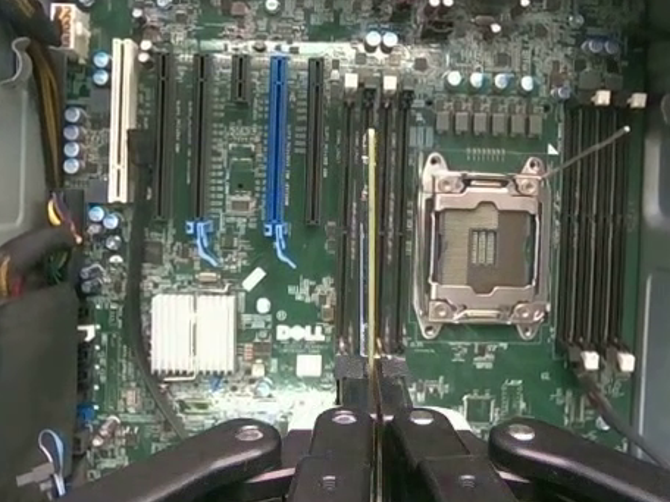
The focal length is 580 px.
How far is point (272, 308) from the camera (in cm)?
31.9
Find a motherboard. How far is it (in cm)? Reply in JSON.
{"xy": [357, 191], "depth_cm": 31.9}
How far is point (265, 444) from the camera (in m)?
0.10
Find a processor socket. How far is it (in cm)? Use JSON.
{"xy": [482, 223], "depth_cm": 32.2}
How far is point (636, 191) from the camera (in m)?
0.33
